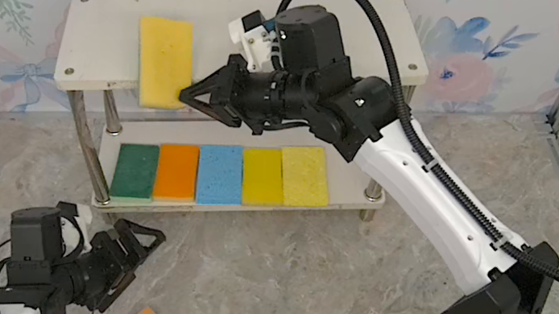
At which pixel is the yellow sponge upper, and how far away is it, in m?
(262, 169), 1.040 m
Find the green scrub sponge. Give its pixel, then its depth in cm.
(137, 165), 104.1 cm
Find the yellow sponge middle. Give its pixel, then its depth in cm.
(304, 167), 104.7 cm
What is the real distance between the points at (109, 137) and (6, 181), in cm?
21.4
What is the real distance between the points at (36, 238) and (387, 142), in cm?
40.1
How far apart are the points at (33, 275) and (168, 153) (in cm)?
42.0
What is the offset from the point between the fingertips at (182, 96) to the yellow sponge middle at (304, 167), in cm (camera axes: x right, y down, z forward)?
18.7, 8.7, 26.5
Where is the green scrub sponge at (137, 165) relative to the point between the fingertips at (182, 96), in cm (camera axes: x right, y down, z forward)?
-10.2, 8.4, 25.9
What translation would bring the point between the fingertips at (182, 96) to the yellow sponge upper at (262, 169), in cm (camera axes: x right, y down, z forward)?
11.4, 9.1, 25.8
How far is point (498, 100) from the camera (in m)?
1.24
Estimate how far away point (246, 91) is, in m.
0.71
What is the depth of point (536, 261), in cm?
56.3
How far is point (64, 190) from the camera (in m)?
1.11
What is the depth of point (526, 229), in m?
1.06
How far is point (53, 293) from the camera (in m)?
0.67
